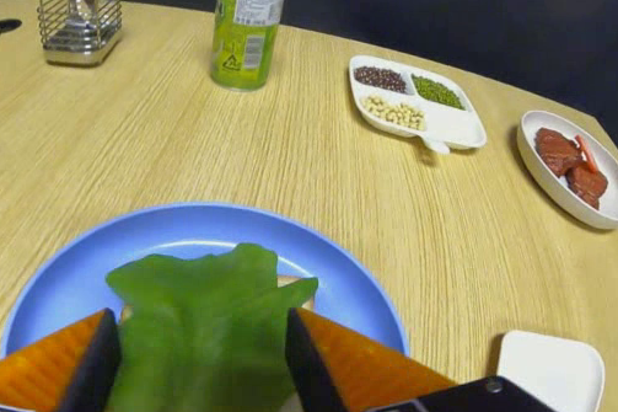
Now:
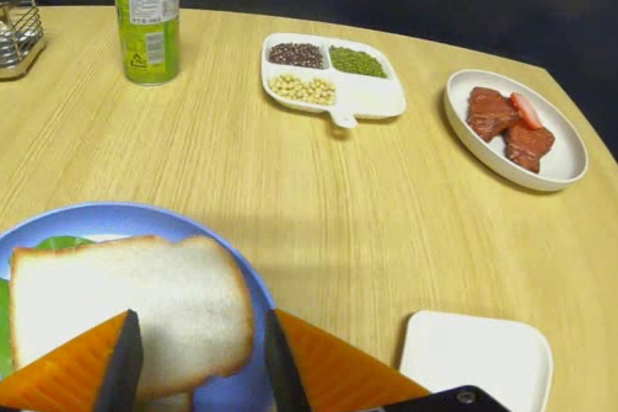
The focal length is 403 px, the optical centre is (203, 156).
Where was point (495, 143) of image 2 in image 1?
[562, 181]
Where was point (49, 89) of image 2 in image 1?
[128, 82]
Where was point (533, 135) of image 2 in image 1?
[592, 177]
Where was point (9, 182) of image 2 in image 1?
[87, 172]
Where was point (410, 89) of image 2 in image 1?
[486, 123]
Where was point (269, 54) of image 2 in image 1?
[356, 75]
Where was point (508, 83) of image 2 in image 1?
[570, 126]
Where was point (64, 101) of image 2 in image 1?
[147, 95]
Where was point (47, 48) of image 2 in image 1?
[123, 41]
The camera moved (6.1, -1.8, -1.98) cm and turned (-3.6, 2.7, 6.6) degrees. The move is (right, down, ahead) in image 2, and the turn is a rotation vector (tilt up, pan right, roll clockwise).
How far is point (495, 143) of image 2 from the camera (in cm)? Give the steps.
Match in image 1: (562, 181)
Lens distortion: too large to triangulate
Estimated depth ≈ 34.5 cm
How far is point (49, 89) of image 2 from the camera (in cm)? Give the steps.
Match in image 1: (128, 82)
Lens distortion: too large to triangulate
Estimated depth ≈ 40.3 cm
